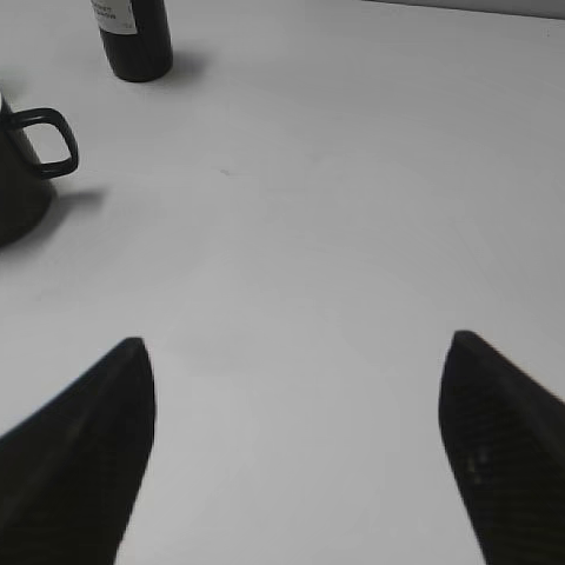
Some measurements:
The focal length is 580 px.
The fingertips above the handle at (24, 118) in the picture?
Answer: No.
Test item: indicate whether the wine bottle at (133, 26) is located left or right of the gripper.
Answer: For the wine bottle at (133, 26), it's left.
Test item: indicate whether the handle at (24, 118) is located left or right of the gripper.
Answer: For the handle at (24, 118), it's left.
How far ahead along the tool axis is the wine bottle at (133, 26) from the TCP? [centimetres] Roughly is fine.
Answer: That'd be 43 centimetres.
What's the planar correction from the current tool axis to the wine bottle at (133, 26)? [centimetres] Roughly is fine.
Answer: Shift 13 centimetres left and 5 centimetres up.
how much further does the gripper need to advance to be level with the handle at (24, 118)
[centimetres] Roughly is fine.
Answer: About 29 centimetres.
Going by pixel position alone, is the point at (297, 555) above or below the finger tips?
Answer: The point at (297, 555) appears below the finger tips in the image.
